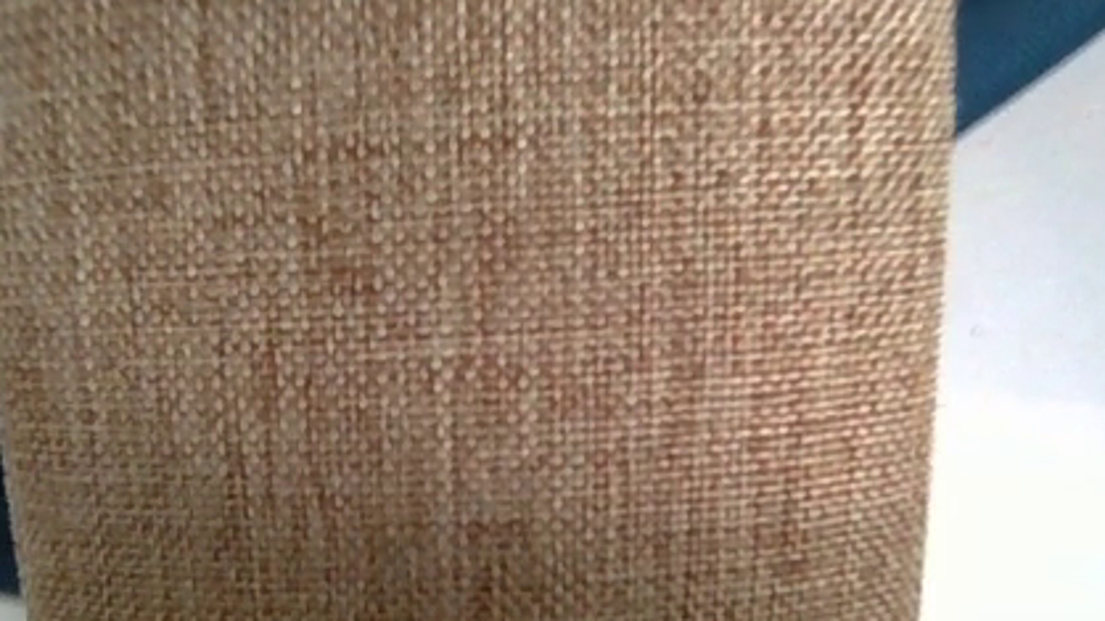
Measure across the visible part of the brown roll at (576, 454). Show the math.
Real size ≈ 6.0 cm
Edge pixels: (6, 454), (929, 454)
Apparent size = 929 - 6 = 923 px
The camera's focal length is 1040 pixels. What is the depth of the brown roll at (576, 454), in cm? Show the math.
Depth = focal length · real size / apparent size = 1040 · 6.0 / 923 = 6.8 cm
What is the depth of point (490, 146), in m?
0.061
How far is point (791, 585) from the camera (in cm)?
6.6
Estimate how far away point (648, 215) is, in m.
0.062
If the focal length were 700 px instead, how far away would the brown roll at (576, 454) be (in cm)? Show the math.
Depth = focal length · real size / apparent size = 700 · 6.0 / 923 = 4.6 cm
